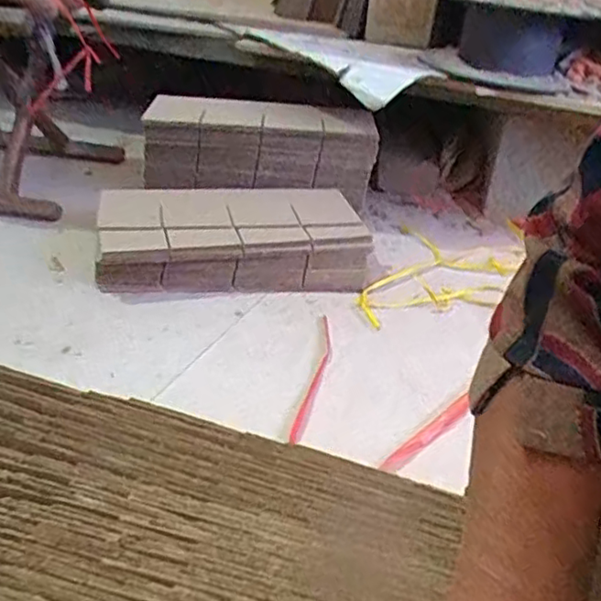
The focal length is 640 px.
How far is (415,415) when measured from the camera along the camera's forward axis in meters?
0.642

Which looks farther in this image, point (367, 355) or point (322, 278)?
point (322, 278)

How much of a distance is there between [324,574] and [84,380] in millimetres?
414

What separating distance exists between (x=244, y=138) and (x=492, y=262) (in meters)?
0.401

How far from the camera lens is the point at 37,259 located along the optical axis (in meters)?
0.838

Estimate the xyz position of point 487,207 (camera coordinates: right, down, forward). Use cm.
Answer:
(30.7, -15.2, 105.4)

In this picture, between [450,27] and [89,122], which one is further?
[89,122]

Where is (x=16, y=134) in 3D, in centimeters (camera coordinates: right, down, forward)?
(-43.8, -25.7, 99.4)

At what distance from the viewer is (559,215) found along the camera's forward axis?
0.305 meters

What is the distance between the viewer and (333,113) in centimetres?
99.5

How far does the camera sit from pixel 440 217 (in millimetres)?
1056

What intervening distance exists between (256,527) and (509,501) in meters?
0.146

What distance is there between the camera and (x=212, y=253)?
78.5cm

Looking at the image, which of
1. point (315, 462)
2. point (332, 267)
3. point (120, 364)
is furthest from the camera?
point (332, 267)

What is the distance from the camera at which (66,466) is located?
15.06 inches

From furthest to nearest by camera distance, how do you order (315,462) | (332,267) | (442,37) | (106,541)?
(442,37), (332,267), (315,462), (106,541)

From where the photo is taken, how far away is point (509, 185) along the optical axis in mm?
1037

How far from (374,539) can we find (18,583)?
184mm

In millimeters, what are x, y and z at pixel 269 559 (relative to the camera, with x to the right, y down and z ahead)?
(-16, 137, 341)

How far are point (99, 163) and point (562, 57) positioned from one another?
760mm

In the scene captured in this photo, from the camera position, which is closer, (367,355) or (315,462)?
(315,462)

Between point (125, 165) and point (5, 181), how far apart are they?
0.257m

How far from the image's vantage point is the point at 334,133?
0.951 m
